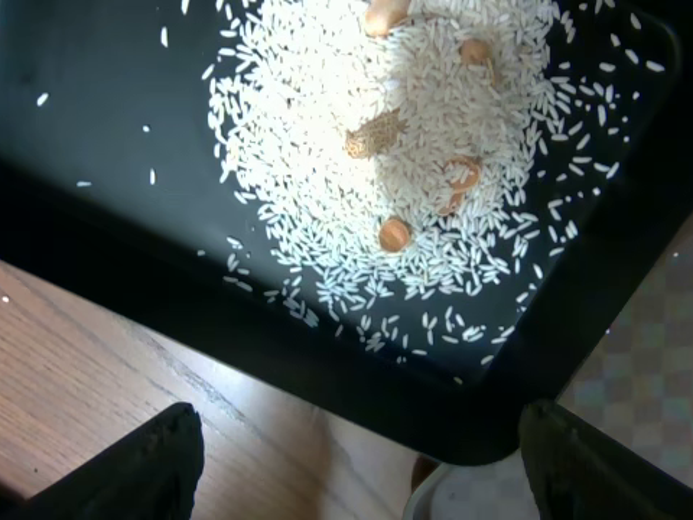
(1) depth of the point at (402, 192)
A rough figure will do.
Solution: Roughly 7 inches.
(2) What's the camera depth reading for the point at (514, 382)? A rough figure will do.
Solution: Roughly 8 inches.
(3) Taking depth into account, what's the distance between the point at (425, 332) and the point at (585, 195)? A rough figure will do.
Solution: Roughly 3 inches.
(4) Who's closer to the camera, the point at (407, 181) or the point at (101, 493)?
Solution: The point at (101, 493).
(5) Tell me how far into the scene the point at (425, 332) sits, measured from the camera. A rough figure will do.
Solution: Roughly 8 inches.
